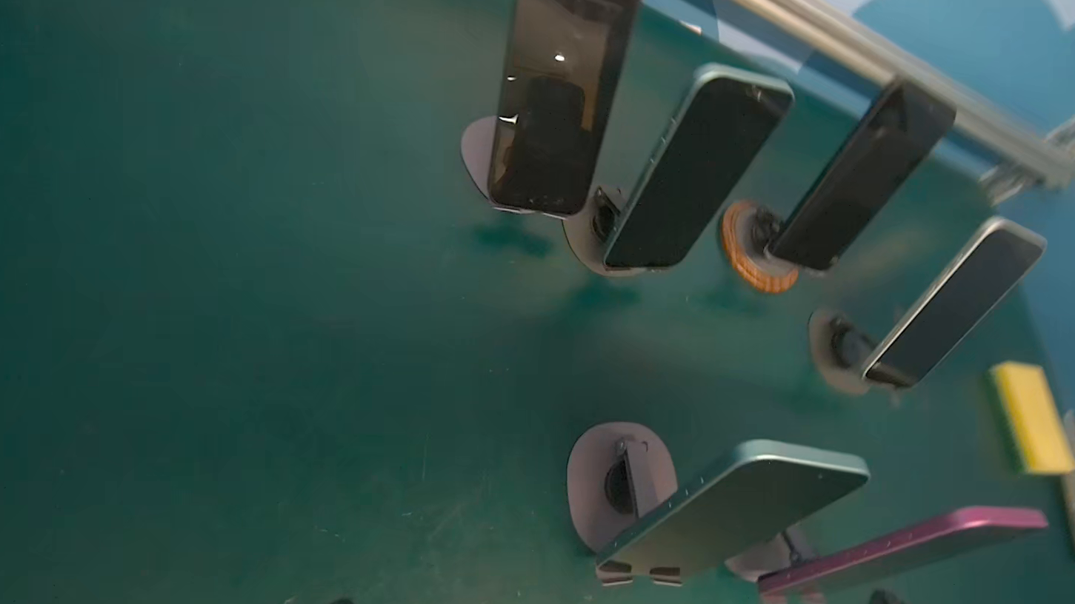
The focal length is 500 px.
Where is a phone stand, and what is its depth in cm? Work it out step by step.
Location: (618, 465)
Opposite edges: (570, 507), (660, 439)
Span in the image = sqrt((660 - 570)^2 + (507 - 439)^2) = 113 px
True span: about 7.7 cm
Depth = focal length * true span / span in the image = 500 * 7.7 / 113 = 34.1 cm
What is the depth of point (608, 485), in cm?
32.1
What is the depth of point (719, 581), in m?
0.336
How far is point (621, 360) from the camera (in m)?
0.362
